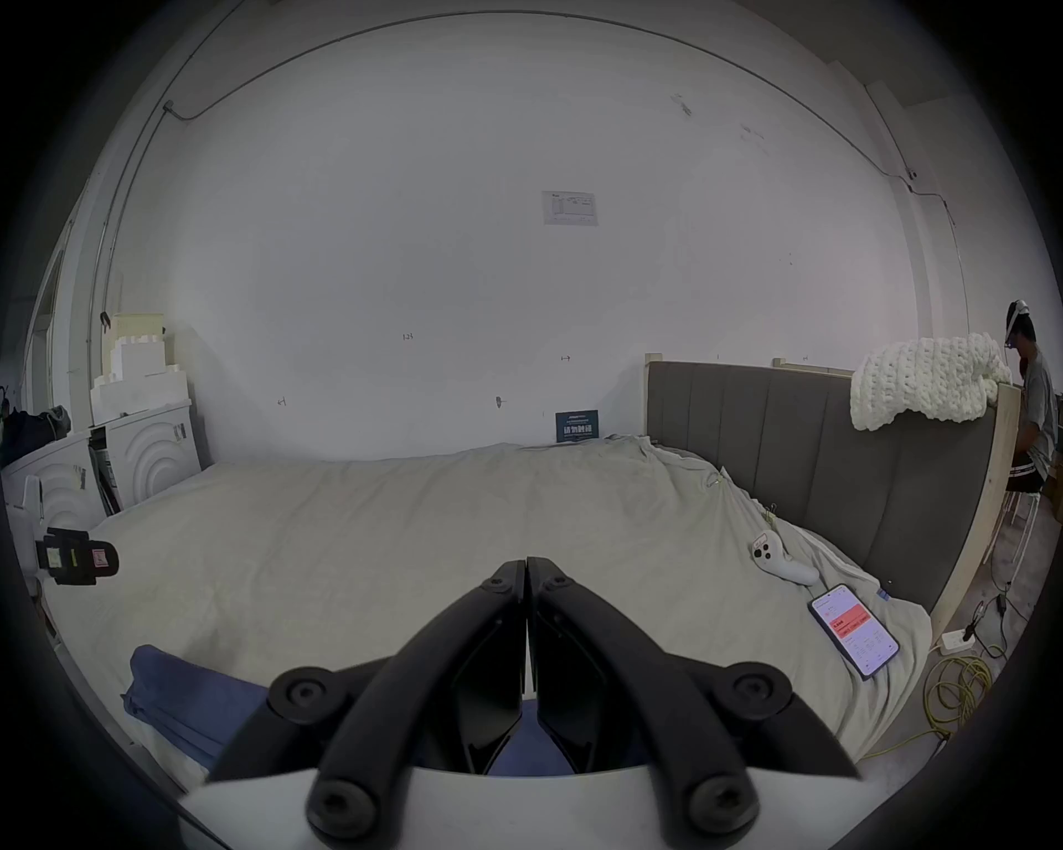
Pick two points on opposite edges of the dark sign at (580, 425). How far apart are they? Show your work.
Physical size ≈ 17.5 cm
Opposite edges: (556, 427), (598, 424)
Size in pixels = √((598 - 556)² + (427 - 424)²) = 42 px
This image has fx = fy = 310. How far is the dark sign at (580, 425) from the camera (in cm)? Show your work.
Depth = focal length · physical size / size in pixels = 310 · 17.5 / 42 = 129.2 cm
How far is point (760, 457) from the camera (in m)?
0.56
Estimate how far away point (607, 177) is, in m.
1.06
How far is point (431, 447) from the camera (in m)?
1.22
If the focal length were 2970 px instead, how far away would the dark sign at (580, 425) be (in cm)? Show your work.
Depth = focal length · physical size / size in pixels = 2970 · 17.5 / 42 = 1237.5 cm
